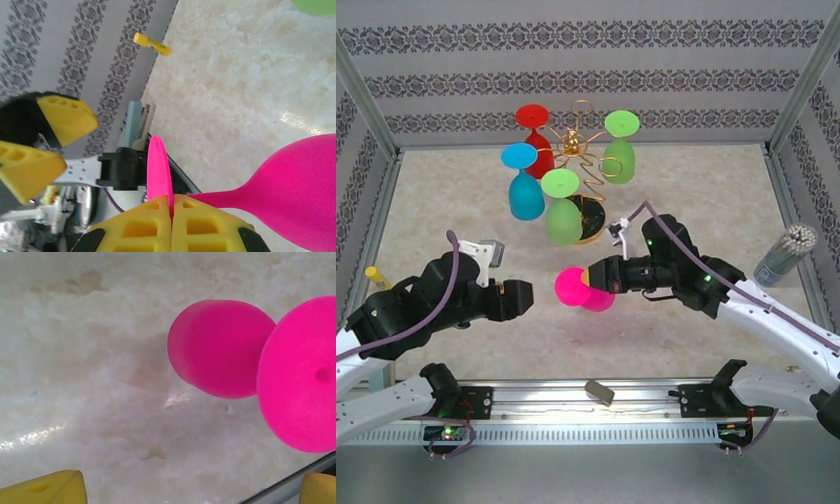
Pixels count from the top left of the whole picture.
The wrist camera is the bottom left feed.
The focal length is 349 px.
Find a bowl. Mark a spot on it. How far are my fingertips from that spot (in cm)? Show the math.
Where the fingertips would meet: at (193, 488), depth ≈ 9.4 cm
Bowl: at (217, 349), depth ≈ 23.4 cm
Ahead = object depth - fingertip depth = 23.4 - 9.4 = 14.0 cm
Right of the fingertips ≈ 1.8 cm
Down from the fingertips ≈ -4.2 cm
Total distance = sqrt(ahead^2 + right^2 + down^2) = sqrt(14.0^2 + 1.8^2 + (-4.2)^2) = 14.7 cm
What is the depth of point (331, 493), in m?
0.076
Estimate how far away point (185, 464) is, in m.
0.370
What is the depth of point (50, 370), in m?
0.327
